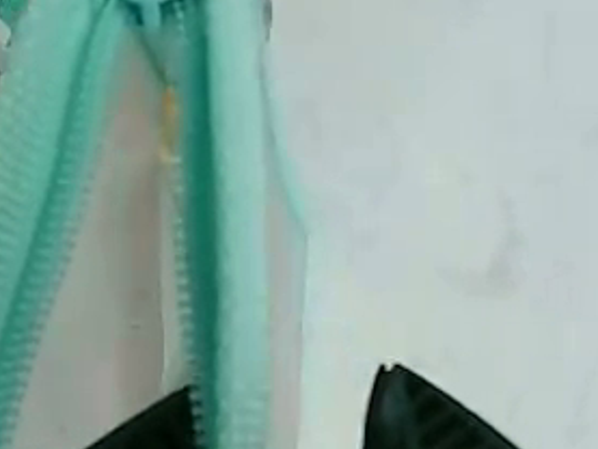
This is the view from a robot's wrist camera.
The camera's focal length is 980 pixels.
From the viewpoint of this photo, the spot at pixel column 294, row 24 is 325 mm away.
From the lens, the spot at pixel column 374, row 255 is about 310 mm away.
The camera is separated from the spot at pixel column 592, row 20 by 321 mm.
The spot at pixel column 294, row 24 and the spot at pixel column 391, row 150 are 53 mm apart.
The image puts the spot at pixel column 391, row 150 at a depth of 316 mm.
From the look of it, the spot at pixel column 281, row 188 is 313 mm from the camera.
From where the picture was taken, the spot at pixel column 383, row 132 is about 317 mm away.
